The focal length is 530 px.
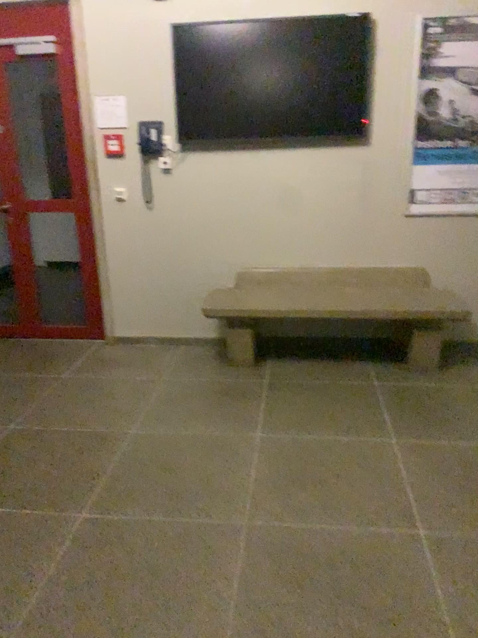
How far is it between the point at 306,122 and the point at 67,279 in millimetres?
2195

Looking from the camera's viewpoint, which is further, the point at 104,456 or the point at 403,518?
the point at 104,456

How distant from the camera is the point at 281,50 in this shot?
132 inches

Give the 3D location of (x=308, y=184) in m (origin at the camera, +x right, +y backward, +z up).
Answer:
(0.49, -3.66, 0.88)

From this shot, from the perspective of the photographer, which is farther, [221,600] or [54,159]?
[54,159]

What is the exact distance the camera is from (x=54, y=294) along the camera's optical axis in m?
4.25

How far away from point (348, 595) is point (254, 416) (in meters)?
1.28

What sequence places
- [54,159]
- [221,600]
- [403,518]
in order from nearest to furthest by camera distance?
[221,600] < [403,518] < [54,159]

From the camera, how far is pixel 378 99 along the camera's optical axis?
3.44m

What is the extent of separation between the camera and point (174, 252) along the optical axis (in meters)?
3.91

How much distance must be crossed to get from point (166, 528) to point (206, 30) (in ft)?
9.68

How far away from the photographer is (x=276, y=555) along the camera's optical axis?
6.38 feet

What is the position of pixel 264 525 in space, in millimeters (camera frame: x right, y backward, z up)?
(103, -2096, -848)

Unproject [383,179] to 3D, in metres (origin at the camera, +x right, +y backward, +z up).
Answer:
(0.99, -3.58, 0.90)

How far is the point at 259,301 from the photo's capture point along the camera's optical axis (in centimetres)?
351

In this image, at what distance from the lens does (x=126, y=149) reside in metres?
3.72

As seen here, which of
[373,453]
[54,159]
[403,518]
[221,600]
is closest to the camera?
[221,600]

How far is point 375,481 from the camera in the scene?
7.75 ft

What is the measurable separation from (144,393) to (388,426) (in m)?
1.45

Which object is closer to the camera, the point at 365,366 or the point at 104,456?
the point at 104,456

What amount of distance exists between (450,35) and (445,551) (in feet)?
9.78

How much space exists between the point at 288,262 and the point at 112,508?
218cm

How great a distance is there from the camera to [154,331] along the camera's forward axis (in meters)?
4.12
